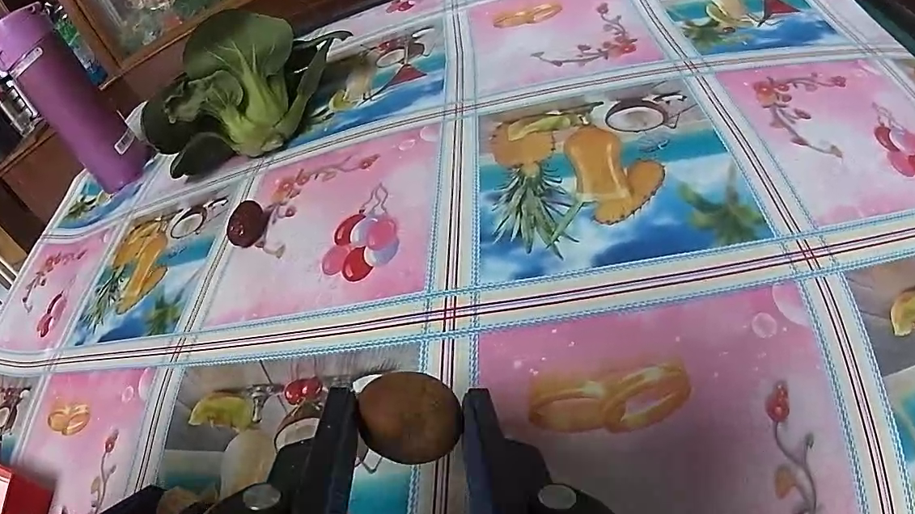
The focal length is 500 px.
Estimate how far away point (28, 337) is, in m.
0.326
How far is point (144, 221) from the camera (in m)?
0.355
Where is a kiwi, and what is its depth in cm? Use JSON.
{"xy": [411, 419], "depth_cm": 11.6}
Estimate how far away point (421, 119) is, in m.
0.293
